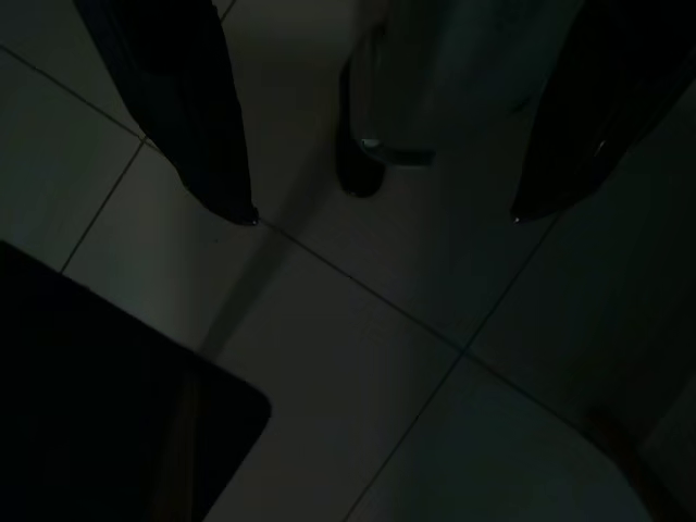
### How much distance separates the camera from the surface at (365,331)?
68.7cm

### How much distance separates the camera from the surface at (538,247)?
69.2cm

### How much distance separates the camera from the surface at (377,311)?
68.3cm

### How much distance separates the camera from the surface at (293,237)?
65.7cm

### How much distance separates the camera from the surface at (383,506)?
73.9cm

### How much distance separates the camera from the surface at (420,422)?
71.8cm

